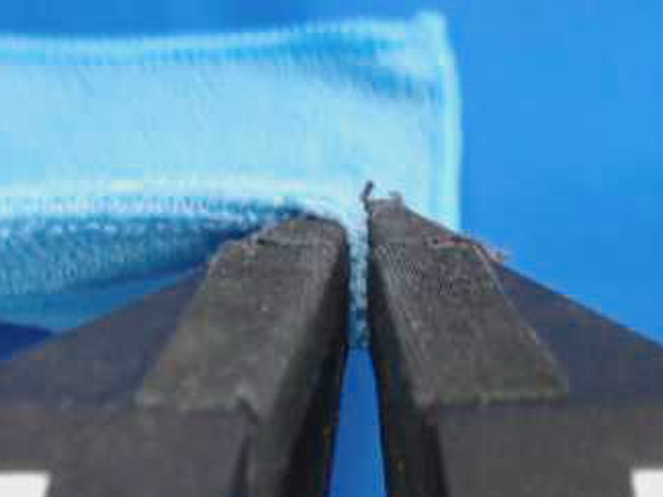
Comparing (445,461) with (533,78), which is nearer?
(445,461)

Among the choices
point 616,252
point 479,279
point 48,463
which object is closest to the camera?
point 48,463

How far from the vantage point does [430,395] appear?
0.329 feet

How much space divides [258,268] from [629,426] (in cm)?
5.0

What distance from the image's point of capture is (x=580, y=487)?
88 mm

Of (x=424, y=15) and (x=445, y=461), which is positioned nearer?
(x=445, y=461)

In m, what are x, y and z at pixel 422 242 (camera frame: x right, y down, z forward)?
(0.010, -0.001, 0.141)

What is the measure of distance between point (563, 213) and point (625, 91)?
30 mm

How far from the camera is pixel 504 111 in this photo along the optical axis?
26.1 centimetres

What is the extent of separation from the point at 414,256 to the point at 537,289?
16 millimetres

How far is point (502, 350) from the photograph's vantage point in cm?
10.6

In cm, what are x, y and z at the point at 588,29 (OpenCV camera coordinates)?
(5.3, -4.5, 26.7)

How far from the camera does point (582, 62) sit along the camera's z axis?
0.27 metres

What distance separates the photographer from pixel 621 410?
0.09 metres

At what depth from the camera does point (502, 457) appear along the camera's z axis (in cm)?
9.0

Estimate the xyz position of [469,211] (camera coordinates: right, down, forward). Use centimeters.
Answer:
(2.7, -0.7, 25.4)

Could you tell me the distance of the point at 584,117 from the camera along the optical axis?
26.1cm

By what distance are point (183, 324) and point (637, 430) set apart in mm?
41

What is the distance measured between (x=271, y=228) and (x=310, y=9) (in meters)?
0.12

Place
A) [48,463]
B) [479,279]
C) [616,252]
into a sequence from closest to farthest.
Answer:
[48,463], [479,279], [616,252]

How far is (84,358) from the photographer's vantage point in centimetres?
10.4
